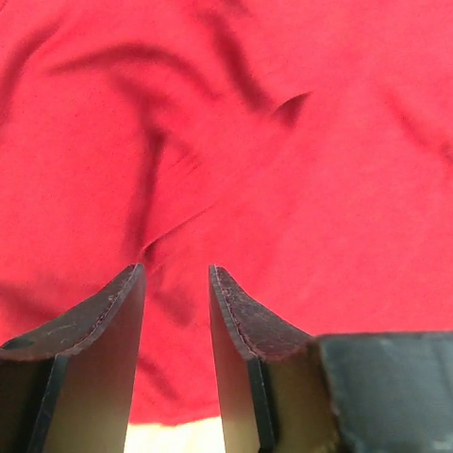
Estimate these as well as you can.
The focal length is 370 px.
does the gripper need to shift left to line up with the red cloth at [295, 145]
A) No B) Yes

A)

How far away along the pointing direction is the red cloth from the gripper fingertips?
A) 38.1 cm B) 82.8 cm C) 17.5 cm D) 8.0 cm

D)

